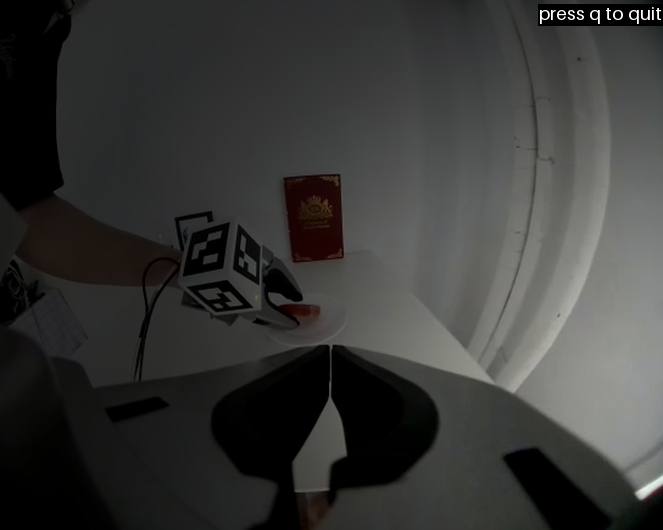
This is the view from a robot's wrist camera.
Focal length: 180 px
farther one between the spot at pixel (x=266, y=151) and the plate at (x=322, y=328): spot at pixel (x=266, y=151)
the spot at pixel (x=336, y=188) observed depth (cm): 52.7
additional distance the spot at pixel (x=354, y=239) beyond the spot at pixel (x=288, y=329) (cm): 34.2
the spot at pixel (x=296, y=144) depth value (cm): 50.5
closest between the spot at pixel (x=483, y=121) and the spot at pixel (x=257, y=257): spot at pixel (x=257, y=257)
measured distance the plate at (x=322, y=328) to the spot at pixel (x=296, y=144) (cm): 53.2
